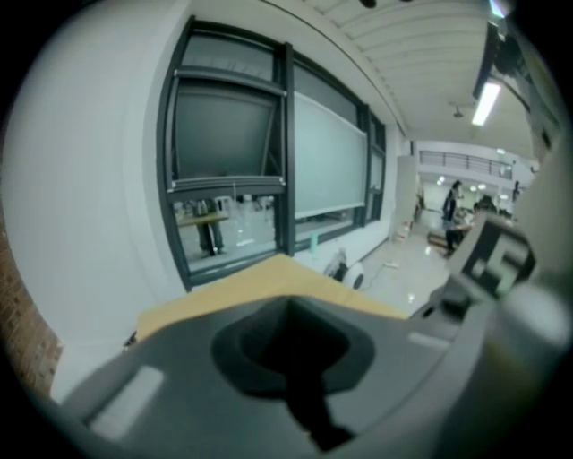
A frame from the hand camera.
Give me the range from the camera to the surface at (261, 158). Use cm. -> Roughly 112.9 centimetres.
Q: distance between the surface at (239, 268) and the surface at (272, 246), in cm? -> Roughly 43.6 centimetres in a straight line.
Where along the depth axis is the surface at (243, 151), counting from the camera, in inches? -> About 40.0 inches.
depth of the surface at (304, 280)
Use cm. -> Looks like 46.4 centimetres.
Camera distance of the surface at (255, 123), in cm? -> I'd estimate 97.8 centimetres.
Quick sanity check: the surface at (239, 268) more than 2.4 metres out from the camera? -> No
